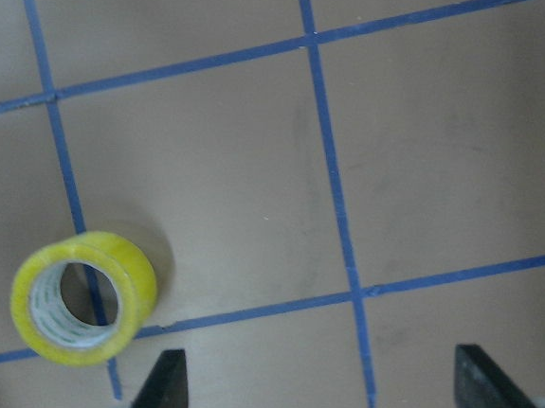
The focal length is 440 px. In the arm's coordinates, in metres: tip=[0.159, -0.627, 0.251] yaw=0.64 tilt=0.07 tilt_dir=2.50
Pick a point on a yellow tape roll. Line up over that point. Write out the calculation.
Yellow tape roll: pixel (54, 334)
Going straight down, the gripper lands at: (306, 250)
Offset right in the image ≈ -0.222 m
Offset up in the image ≈ -0.064 m
Image right, in the arm's axes = (cos(yaw), sin(yaw)) = (cos(0.64), sin(0.64)) = (0.802, 0.597)
Image up, in the arm's axes = (-sin(yaw), cos(yaw)) = (-0.597, 0.802)
Move = offset right × image right + offset up × image up = -0.222 × (0.802, 0.597) + (-0.064) × (-0.597, 0.802) = (-0.140, -0.184) m
New position = tip + move = (0.159, -0.627) + (-0.140, -0.184) = (0.019, -0.811) m
Length of the move = √((-0.140)² + (-0.184)²) = 0.231 m
Already lined up (within 0.02 m)? 0.231 ≥ 0.02, so no
